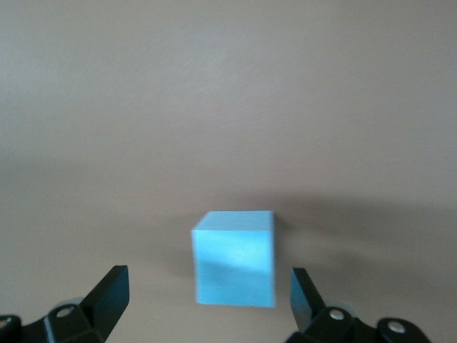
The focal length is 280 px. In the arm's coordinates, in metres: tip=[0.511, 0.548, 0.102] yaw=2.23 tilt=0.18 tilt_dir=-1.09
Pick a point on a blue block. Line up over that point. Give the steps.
Blue block: at (235, 268)
Spot straight below the gripper: (224, 248)
Error right in the image ≈ 0.009 m
Error up in the image ≈ -0.015 m
Image right, in the arm's axes = (cos(yaw), sin(yaw)) = (cos(2.23), sin(2.23)) = (-0.612, 0.790)
Image up, in the arm's axes = (-sin(yaw), cos(yaw)) = (-0.790, -0.612)
Move = error right × image right + error up × image up = 0.009 × (-0.612, 0.790) + (-0.015) × (-0.790, -0.612) = (0.006, 0.016) m
Target = tip + move = (0.511, 0.548) + (0.006, 0.016) = (0.517, 0.564) m
Length of the move = √(0.006² + 0.016²) = 0.017 m
Lined up to begin with (within 0.02 m)? 0.017 < 0.02, so yes
